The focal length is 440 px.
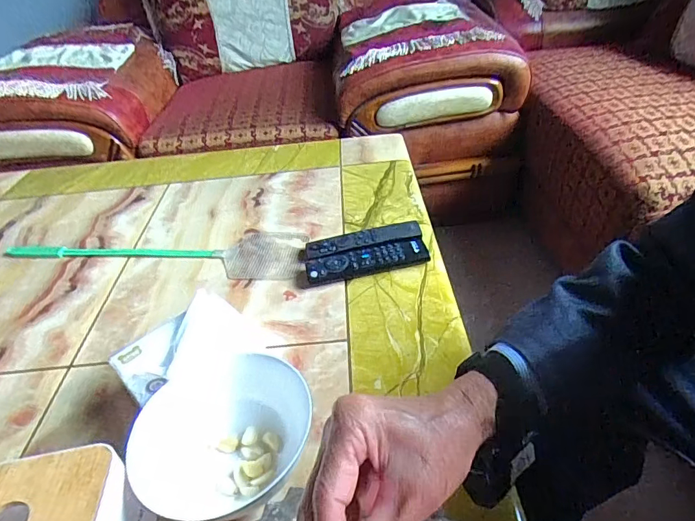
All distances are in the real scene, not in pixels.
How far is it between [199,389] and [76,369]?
206 mm

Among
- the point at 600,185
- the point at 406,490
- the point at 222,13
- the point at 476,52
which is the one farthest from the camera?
the point at 222,13

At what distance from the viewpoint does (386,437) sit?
9.74 inches

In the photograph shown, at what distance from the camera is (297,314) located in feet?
1.780

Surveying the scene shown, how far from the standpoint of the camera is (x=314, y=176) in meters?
0.811

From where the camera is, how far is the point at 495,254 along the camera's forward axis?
1.323 m

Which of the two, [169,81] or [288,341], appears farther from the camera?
[169,81]

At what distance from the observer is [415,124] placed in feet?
4.005

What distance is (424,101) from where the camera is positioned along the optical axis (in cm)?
118.3

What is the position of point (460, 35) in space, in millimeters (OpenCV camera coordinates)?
(308, -610, 1189)

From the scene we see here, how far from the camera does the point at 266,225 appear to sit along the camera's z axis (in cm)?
70.3

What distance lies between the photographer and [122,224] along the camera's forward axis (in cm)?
74.4

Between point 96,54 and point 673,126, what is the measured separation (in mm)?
1621

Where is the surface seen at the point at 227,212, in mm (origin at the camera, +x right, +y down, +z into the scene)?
(-195, -78, 736)

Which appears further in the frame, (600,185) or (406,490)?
(600,185)

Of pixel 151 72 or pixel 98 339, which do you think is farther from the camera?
pixel 151 72

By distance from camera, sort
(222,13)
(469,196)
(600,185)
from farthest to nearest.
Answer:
(222,13) > (469,196) > (600,185)

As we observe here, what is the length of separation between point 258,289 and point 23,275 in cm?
35.7

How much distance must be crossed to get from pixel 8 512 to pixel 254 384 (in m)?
0.181

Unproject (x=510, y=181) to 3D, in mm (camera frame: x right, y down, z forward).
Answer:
(477, -229, 1273)

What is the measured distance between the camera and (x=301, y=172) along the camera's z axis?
823mm

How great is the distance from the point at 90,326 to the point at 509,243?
1.096 metres

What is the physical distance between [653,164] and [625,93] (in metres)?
0.381
